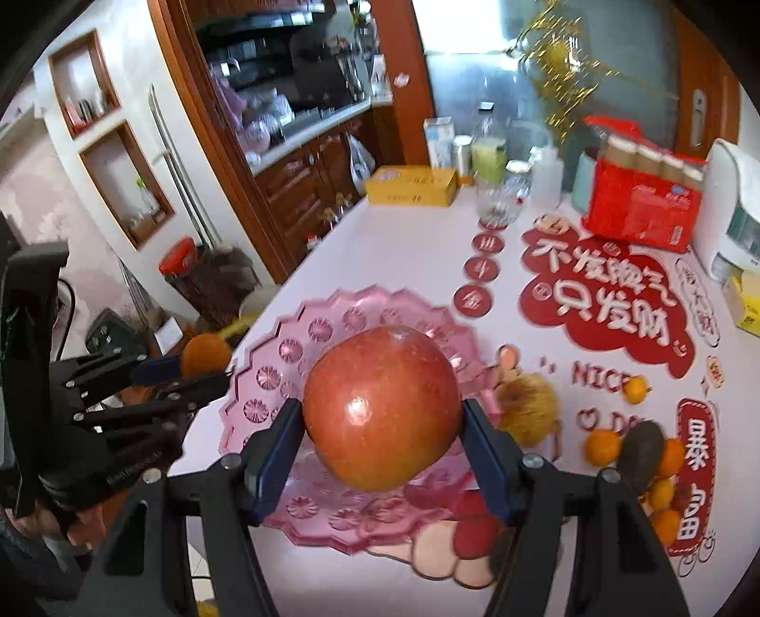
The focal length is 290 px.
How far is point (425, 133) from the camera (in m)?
0.551
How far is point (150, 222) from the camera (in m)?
1.024
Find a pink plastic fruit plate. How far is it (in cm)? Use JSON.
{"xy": [318, 510], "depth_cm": 21.8}
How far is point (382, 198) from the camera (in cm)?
57.9
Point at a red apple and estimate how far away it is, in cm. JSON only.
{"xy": [381, 397], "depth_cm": 9.2}
